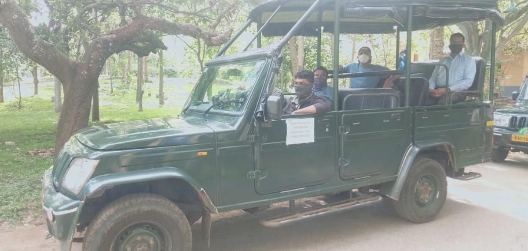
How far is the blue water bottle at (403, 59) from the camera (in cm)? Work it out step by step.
Edge pixels: (403, 50), (402, 70)
Physical size ≈ 30.2 cm
Size in pixels = √((403 − 402)² + (70 − 50)²) = 20 px
Focal length ≈ 390 px
Depth = focal length × physical size / size in pixels = 390 × 30.2 / 20 = 588.9 cm
